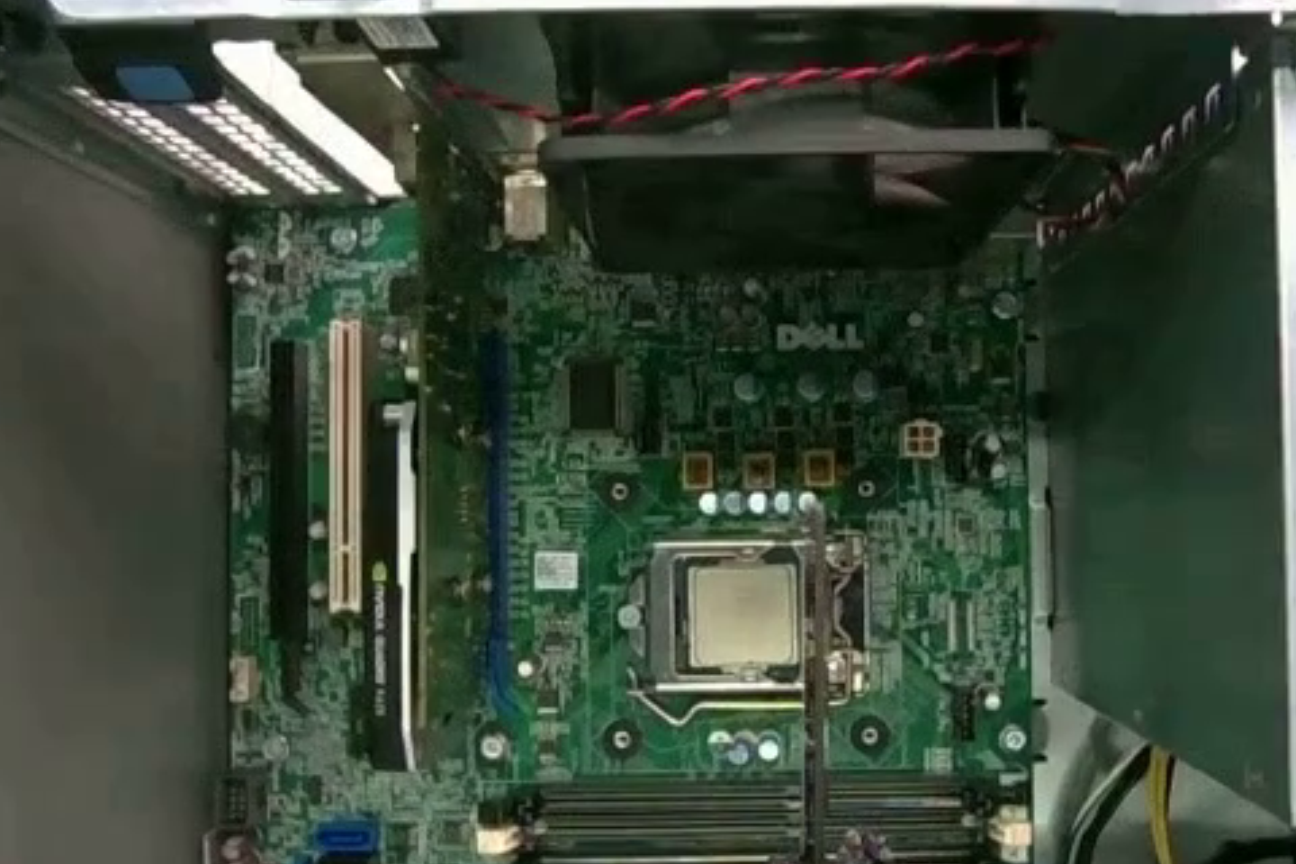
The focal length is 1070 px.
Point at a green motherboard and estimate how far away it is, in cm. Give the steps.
Position in the image: (530, 473)
Edges: (231, 574), (1027, 593)
Size in pixels = sqrt((1027 - 231)^2 + (593 - 574)^2) = 796 px
Actual size: about 24.4 cm
Distance = focal length * actual size / size in pixels = 1070 * 24.4 / 796 = 32.8 cm
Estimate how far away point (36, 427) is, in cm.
24.7
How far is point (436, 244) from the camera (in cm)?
26.8
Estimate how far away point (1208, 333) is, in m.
0.22
